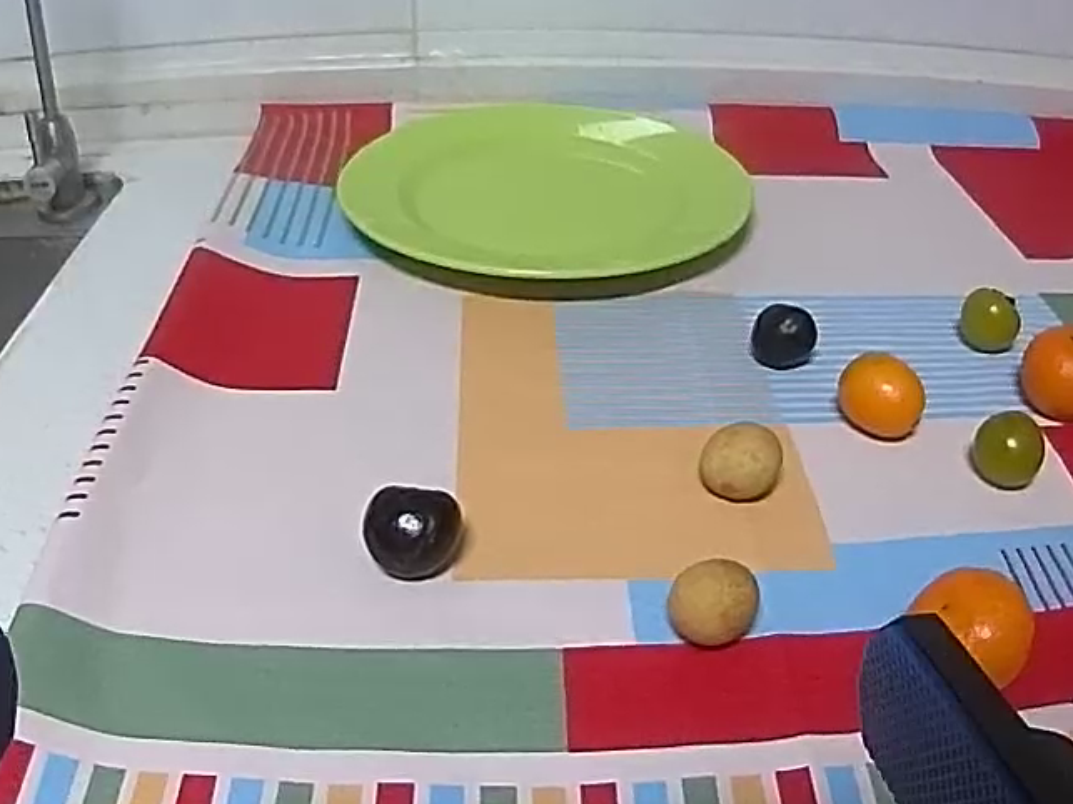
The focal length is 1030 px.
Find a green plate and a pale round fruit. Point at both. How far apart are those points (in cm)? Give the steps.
Green plate: at (509, 194), depth: about 55.1 cm
Pale round fruit: at (741, 464), depth: about 33.5 cm
Gap in the image plane: about 13.5 cm
Depth gap = 55.1 - 33.5 = 21.6 cm
Total distance = sqrt(gap in the image plane^2 + depth gap^2) = sqrt(13.5^2 + 21.6^2) = 25.5 cm
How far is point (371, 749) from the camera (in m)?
0.262
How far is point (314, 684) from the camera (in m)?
0.282
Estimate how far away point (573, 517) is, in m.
0.339
